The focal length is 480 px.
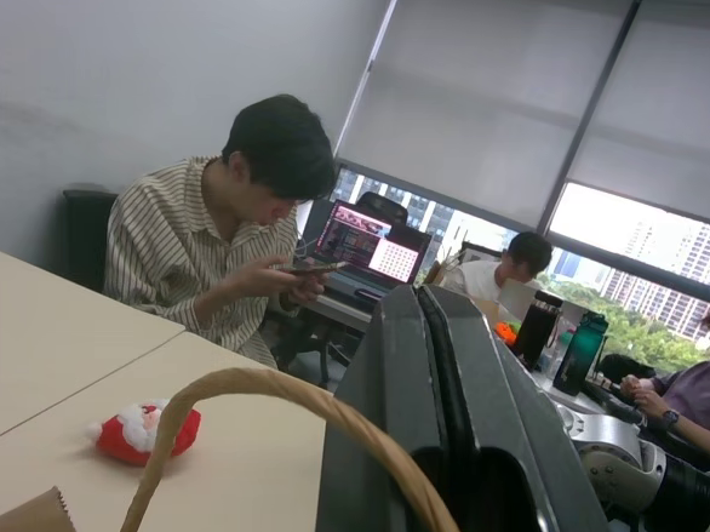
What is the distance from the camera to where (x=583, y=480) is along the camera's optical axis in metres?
0.062

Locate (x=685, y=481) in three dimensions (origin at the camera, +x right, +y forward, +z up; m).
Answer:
(0.246, 0.346, -0.161)

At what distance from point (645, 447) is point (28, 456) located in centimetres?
48.8

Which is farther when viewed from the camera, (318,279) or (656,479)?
(318,279)

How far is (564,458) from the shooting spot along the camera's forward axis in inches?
2.45

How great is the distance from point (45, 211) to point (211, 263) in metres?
0.433

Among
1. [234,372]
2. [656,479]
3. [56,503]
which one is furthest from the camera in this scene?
[656,479]

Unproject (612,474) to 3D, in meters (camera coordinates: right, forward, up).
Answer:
(0.193, 0.351, -0.157)

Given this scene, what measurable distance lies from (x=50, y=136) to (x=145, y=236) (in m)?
0.350

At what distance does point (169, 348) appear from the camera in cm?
65.7

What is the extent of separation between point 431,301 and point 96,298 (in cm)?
78.8

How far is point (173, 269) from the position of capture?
3.043 ft

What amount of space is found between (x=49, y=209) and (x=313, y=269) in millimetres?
655

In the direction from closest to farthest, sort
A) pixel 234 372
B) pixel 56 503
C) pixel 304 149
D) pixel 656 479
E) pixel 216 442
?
pixel 234 372, pixel 56 503, pixel 656 479, pixel 216 442, pixel 304 149

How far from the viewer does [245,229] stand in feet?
3.282

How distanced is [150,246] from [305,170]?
328 mm

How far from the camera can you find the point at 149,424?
40.3 centimetres

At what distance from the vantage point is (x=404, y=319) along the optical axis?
0.254 ft

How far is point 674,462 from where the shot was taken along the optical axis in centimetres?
35.8

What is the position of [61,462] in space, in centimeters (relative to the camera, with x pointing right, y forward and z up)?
(-23.4, 38.3, -15.7)

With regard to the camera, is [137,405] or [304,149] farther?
[304,149]

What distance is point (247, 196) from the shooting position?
0.908 metres

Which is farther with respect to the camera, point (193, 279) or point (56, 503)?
point (193, 279)
